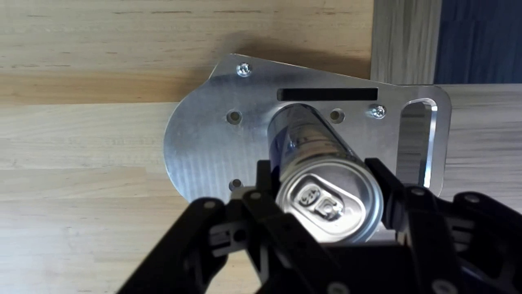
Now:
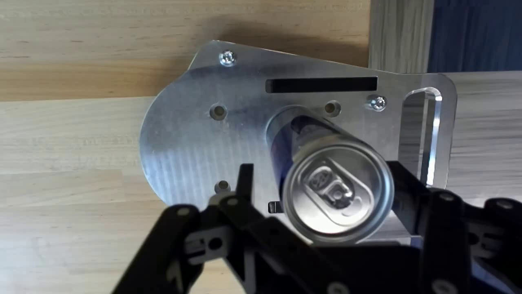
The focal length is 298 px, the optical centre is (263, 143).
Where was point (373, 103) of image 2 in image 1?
[374, 111]
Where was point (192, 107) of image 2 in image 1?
[211, 112]
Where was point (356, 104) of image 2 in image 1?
[358, 112]
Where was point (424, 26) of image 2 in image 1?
[430, 39]
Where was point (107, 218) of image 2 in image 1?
[130, 211]
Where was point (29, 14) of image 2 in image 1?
[72, 29]
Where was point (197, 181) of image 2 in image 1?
[214, 179]
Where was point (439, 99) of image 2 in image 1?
[435, 109]
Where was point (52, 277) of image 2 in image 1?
[79, 264]
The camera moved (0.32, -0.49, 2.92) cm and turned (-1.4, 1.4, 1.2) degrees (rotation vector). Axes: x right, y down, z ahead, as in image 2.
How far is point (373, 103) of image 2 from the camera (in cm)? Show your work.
Match in image 1: (374, 111)
Lens distortion: small
Corrected for the turn = (374, 111) rotated by (1.4, -1.4, -1.2) degrees = (365, 102)
Disparity in x = 365 - 373 = -8 px, too small to triangulate
Depth ≈ 26.0 cm
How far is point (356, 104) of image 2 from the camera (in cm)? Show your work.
Match in image 1: (358, 112)
Lens distortion: small
Corrected for the turn = (358, 112) rotated by (1.4, -1.4, -1.2) degrees = (350, 103)
Disparity in x = 350 - 356 = -6 px, too small to triangulate
Depth ≈ 26.1 cm
